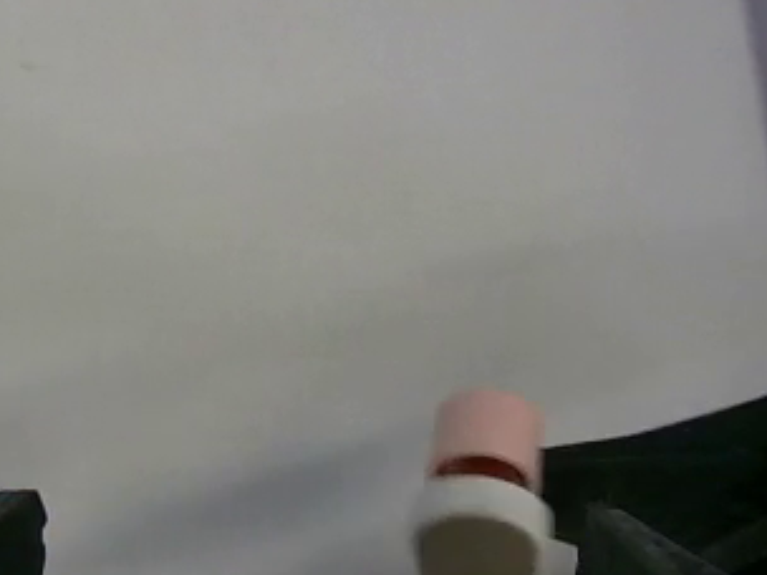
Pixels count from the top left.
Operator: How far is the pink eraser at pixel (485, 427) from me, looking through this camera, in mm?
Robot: 193 mm.
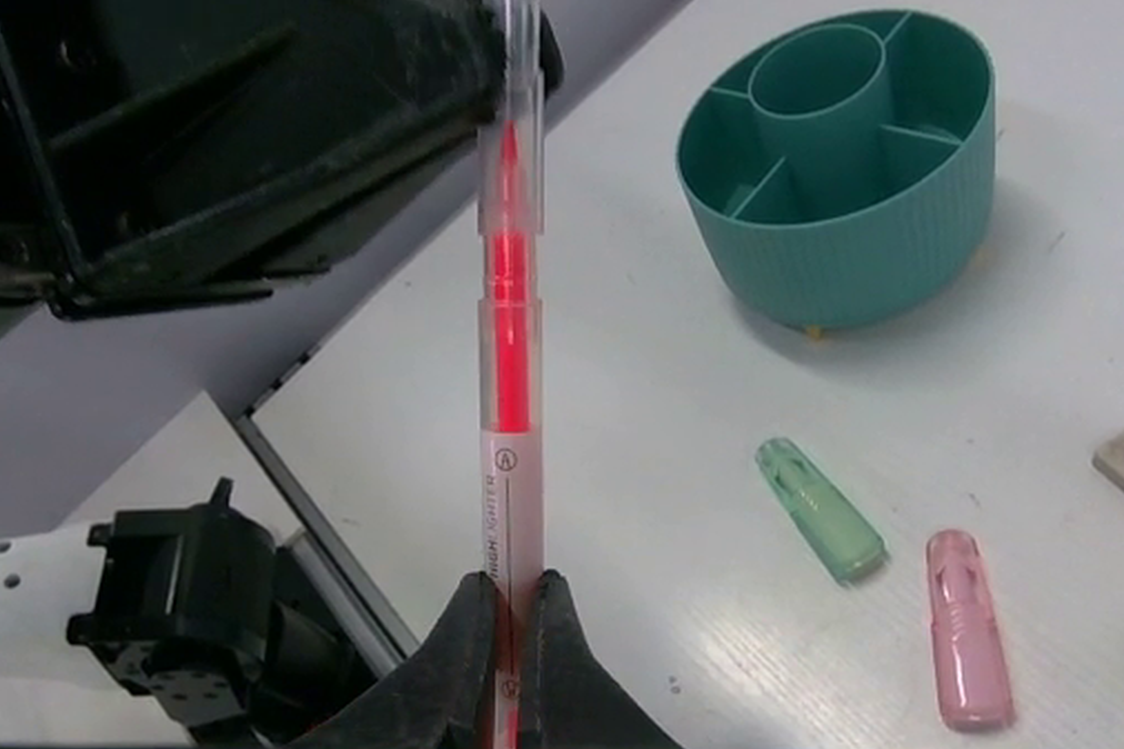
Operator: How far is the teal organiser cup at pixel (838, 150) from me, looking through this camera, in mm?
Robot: 401 mm.
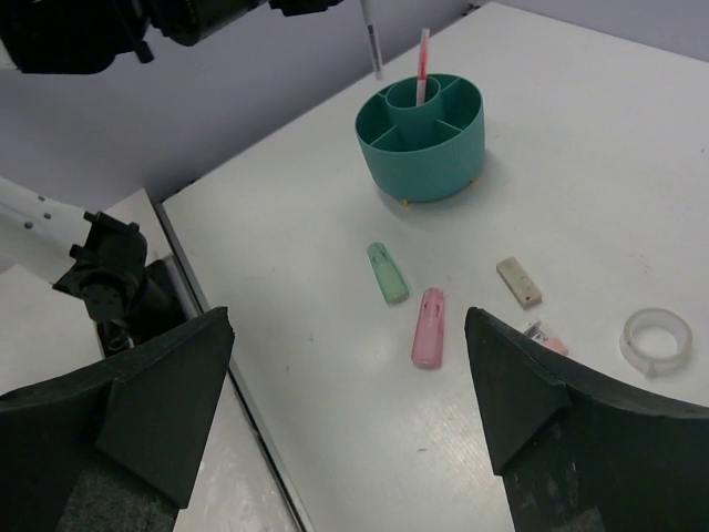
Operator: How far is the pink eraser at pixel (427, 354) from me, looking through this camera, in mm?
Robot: 408 mm.
